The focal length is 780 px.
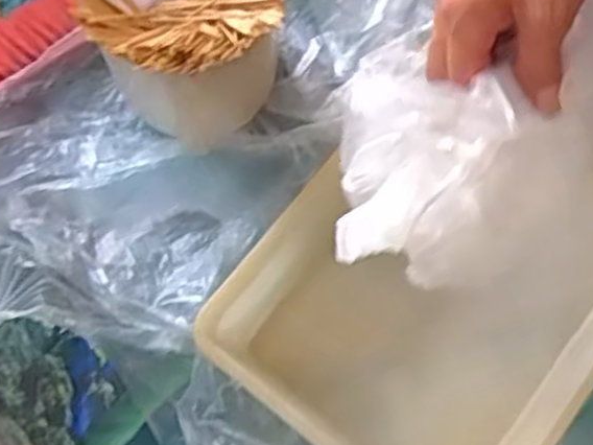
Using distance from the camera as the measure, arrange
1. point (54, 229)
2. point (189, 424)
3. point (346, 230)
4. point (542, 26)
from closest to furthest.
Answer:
1. point (542, 26)
2. point (346, 230)
3. point (189, 424)
4. point (54, 229)

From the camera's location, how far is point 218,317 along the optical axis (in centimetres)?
61.6

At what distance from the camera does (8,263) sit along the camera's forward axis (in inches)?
25.68

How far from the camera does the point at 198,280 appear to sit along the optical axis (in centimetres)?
66.2

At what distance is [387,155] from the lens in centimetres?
48.5

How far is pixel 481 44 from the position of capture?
1.315 feet

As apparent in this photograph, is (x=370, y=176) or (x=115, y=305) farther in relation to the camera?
(x=115, y=305)

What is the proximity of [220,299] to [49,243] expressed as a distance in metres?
0.174

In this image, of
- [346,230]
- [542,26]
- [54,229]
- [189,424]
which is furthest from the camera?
[54,229]

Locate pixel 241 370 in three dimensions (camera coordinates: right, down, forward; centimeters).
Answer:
(-4.4, 11.8, 62.1)

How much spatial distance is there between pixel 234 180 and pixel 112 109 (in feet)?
0.488

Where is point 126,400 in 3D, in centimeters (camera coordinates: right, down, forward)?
(-14.4, 15.1, 65.8)

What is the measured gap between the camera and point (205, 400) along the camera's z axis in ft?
2.123

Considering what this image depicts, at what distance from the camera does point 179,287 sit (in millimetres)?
666

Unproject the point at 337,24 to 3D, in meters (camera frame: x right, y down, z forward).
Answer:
(0.041, -0.198, 0.781)

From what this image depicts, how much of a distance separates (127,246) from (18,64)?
214 millimetres

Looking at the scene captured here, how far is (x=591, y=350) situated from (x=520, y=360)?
0.105 metres

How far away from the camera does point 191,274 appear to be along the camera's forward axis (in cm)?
67.2

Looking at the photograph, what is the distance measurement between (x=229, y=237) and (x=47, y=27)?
28.3cm

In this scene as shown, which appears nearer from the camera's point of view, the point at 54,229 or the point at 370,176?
the point at 370,176

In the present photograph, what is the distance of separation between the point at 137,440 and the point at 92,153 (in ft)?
0.863

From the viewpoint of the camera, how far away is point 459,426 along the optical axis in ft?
2.158
